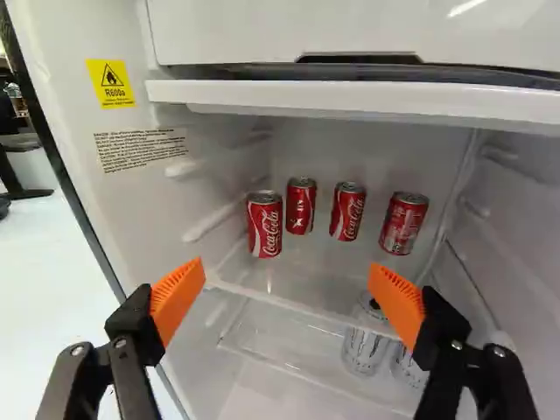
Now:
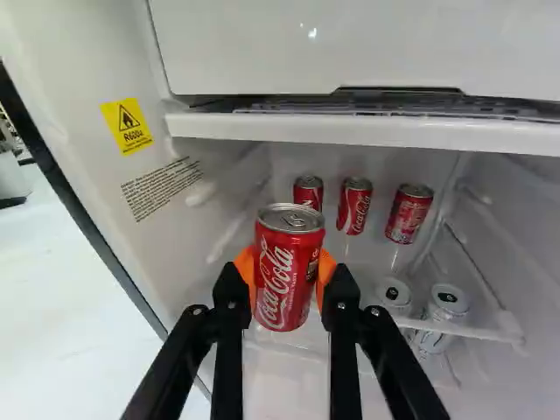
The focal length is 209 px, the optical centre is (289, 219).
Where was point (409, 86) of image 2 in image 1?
[367, 52]
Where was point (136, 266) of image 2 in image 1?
[99, 218]
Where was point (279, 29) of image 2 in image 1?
out of view
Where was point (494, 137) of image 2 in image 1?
[452, 100]
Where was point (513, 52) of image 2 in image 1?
[469, 14]
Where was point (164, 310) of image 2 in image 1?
[125, 274]
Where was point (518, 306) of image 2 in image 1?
[516, 327]
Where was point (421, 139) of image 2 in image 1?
[377, 102]
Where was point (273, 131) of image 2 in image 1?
[239, 95]
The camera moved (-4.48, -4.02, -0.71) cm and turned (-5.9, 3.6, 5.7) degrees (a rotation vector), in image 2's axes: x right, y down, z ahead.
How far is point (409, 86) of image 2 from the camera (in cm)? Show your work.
Match in image 1: (367, 52)
Lens distortion: small
Without the rotation = (367, 52) rotated by (5.9, -3.6, -5.7) degrees = (340, 10)
Disparity in y = 10 - 86 = -76 px
Pixels from centre = 10 - 219 = -209 px
Depth = (focal length * move down - pixels from centre * move ahead) / disparity = (209 * (-4.02) - (-209) * (-0.71)) / (-76) = (-840.18 - 148.39) / (-76) = -988.57 / (-76) = 13.0 cm
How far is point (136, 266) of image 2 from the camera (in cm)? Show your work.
Match in image 1: (99, 218)
Lens distortion: small
Without the rotation = (99, 218) rotated by (5.9, -3.6, -5.7) degrees = (73, 217)
Disparity in x = 73 - 136 = -63 px
Pixels from centre = 73 - 289 = -216 px
Depth = (focal length * move right - pixels from centre * move ahead) / disparity = (209 * (-4.48) - (-216) * (-0.71)) / (-63) = (-936.32 - 153.36) / (-63) = -1089.68 / (-63) = 17.3 cm
